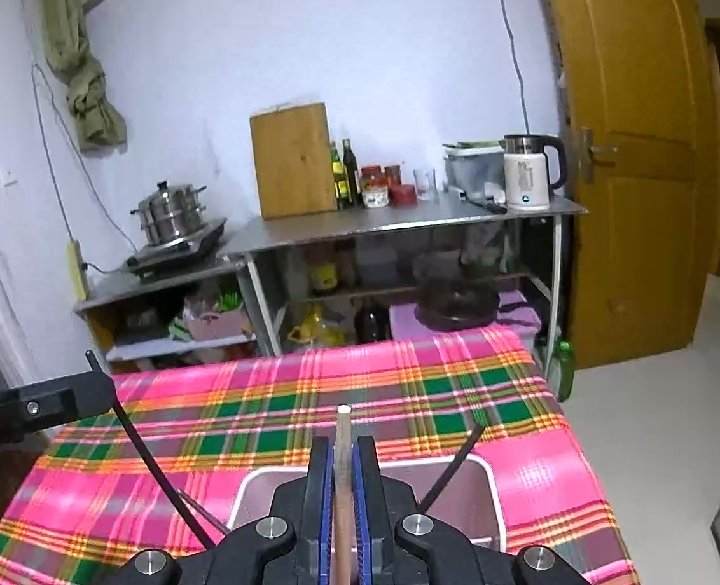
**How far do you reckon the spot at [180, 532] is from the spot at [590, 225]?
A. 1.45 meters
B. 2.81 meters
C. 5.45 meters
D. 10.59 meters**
A

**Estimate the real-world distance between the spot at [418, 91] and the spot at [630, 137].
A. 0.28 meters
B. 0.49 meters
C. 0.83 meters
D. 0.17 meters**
C

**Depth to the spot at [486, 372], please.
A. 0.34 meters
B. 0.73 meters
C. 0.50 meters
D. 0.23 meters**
C

